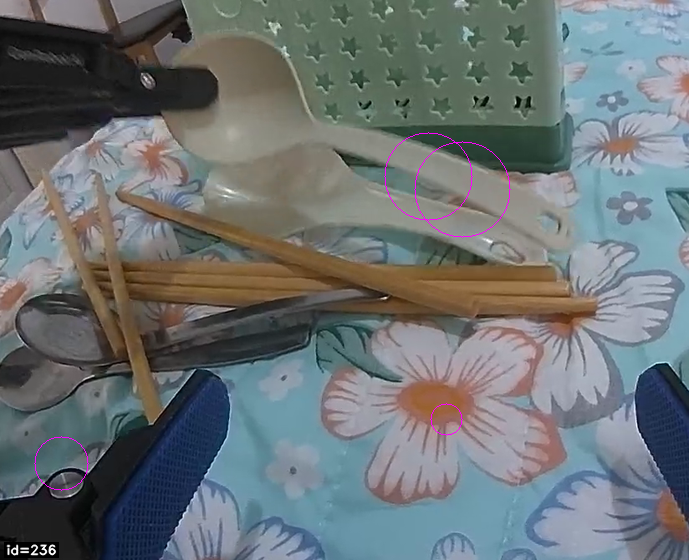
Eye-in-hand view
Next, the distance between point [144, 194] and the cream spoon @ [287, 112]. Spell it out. One hundred twenty-three millimetres
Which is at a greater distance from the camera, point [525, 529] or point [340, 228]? Point [340, 228]
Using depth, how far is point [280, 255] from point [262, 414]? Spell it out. Sixty-eight millimetres
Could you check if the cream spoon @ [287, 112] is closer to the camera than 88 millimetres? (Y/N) N
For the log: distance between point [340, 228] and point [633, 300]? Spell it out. One hundred nineteen millimetres
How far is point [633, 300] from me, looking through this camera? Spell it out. One hundred forty-seven millimetres
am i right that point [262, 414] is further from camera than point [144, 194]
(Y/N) N
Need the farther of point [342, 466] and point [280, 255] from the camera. Point [280, 255]
